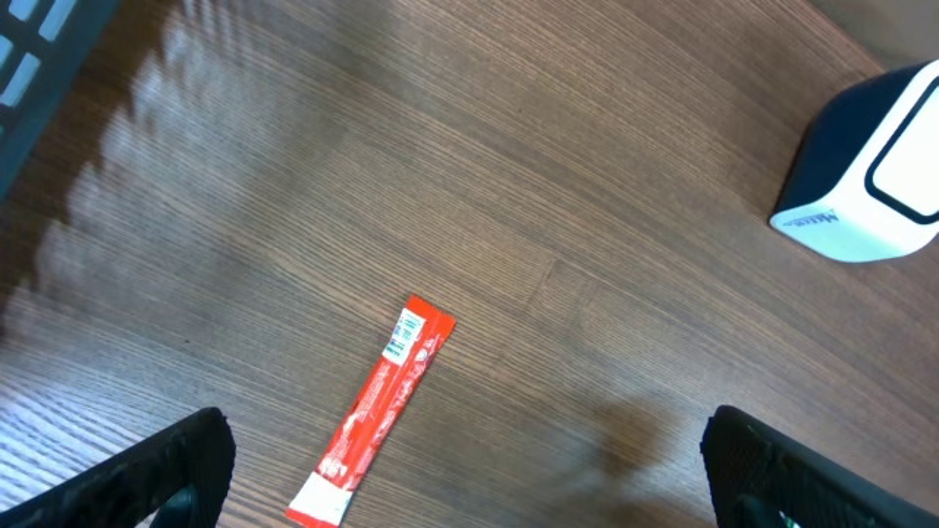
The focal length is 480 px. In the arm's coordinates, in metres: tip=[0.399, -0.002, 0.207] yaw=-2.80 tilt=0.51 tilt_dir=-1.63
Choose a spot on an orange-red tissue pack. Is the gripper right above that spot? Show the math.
Orange-red tissue pack: at (426, 324)
Where the gripper would land: (396, 320)
Offset right in the picture ≈ 0.019 m
Offset up in the picture ≈ -0.003 m
Picture right, in the arm's axes = (cos(yaw), sin(yaw)) = (cos(-2.80), sin(-2.80)) = (-0.942, -0.335)
Picture up, in the arm's axes = (-sin(yaw), cos(yaw)) = (0.335, -0.942)
Move = offset right × picture right + offset up × picture up = 0.019 × (-0.942, -0.335) + (-0.003) × (0.335, -0.942) = (-0.019, -0.004) m
Goal = tip + move = (0.399, -0.002) + (-0.019, -0.004) = (0.380, -0.006) m
Length of the move = √((-0.019)² + (-0.004)²) = 0.019 m
Lined up (within 0.02 m)? 0.019 < 0.02, so yes
